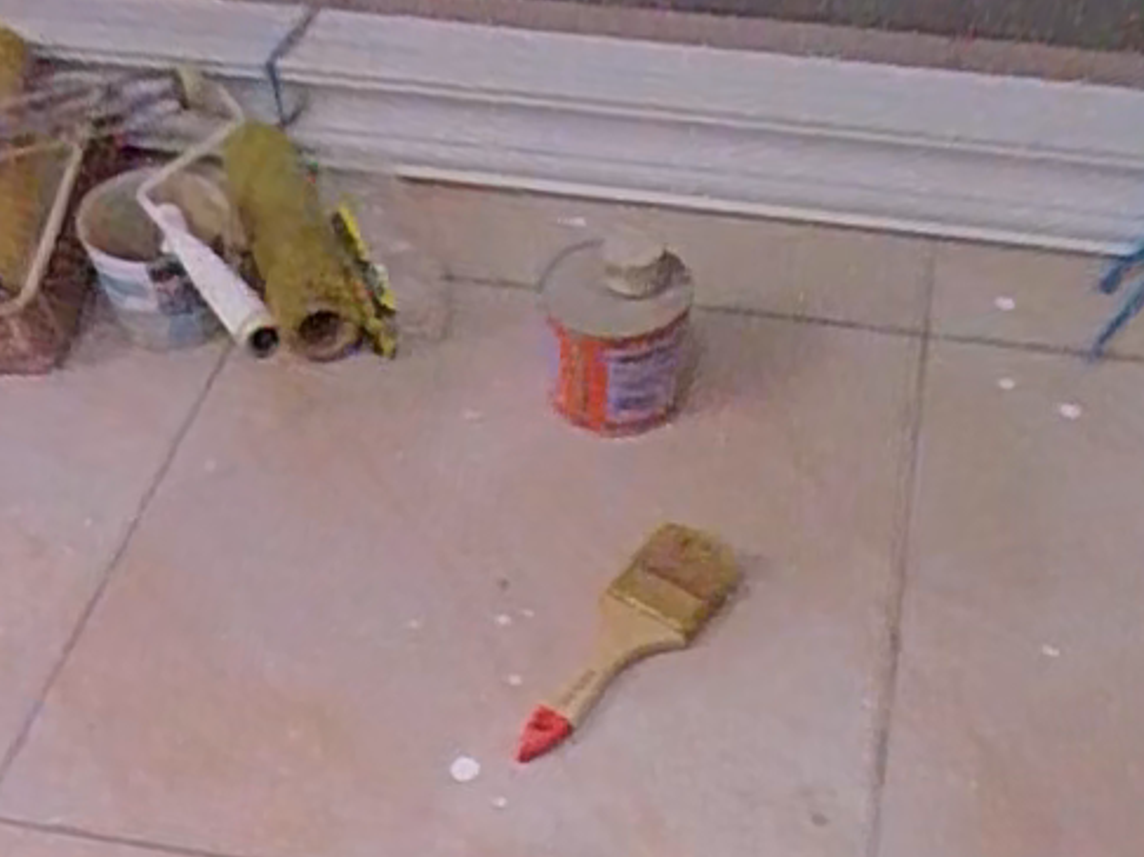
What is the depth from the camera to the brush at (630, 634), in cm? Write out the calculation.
Opposite edges: (717, 537), (522, 762)
Physical span parallel to the image plane ≈ 17.7 cm
Apparent span = √((717 - 522)² + (762 - 537)²) = 298 px
Focal length ≈ 1400 px
Distance from the camera = focal length × physical span / apparent span = 1400 × 17.7 / 298 = 83.2 cm
